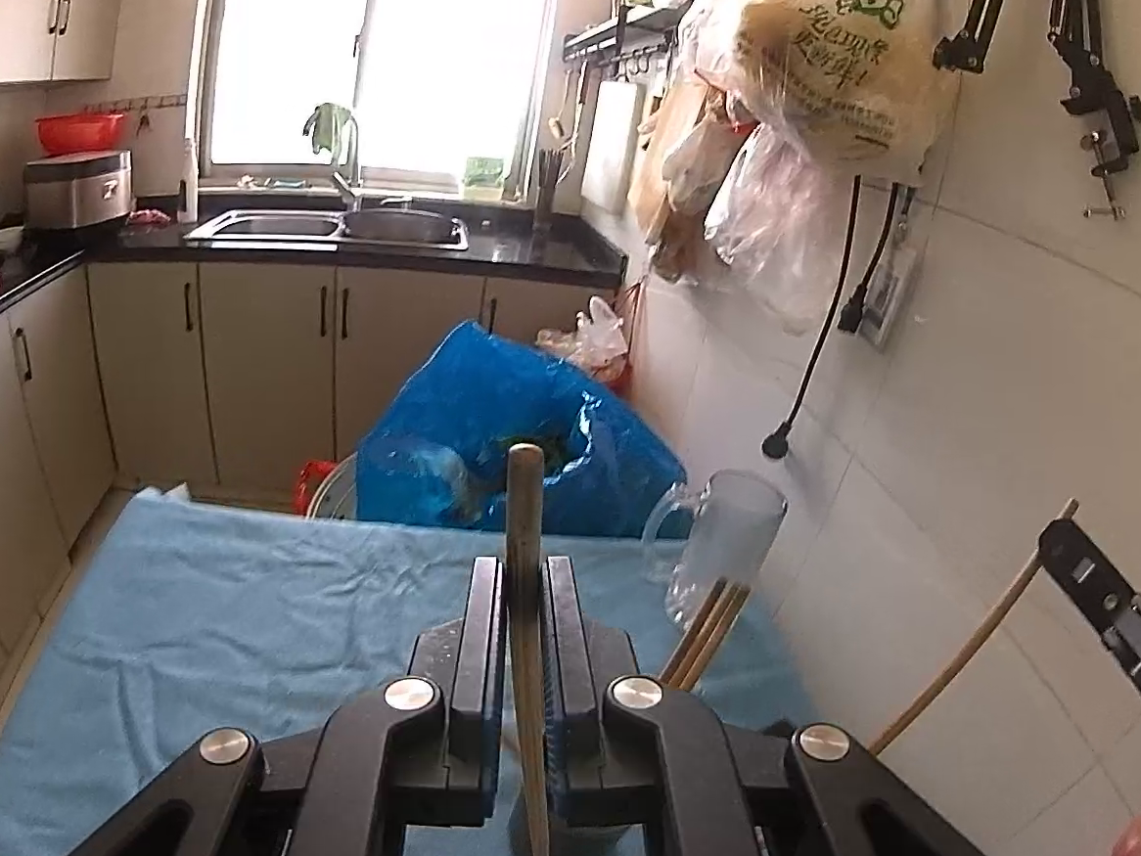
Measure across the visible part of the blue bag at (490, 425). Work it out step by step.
Real size ~ 40.3 cm
Edges: (382, 418), (659, 438)
Apparent size = sqrt((659 - 382)**2 + (438 - 418)**2) = 278 px
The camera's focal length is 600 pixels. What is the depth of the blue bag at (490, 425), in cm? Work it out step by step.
Distance = focal length * real size / apparent size = 600 * 40.3 / 278 = 87.0 cm
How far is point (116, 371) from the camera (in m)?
1.418
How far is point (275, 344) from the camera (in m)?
1.452
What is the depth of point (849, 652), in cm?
58.2
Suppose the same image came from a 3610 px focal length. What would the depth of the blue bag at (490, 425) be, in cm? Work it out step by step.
Distance = focal length * real size / apparent size = 3610 * 40.3 / 278 = 523.3 cm
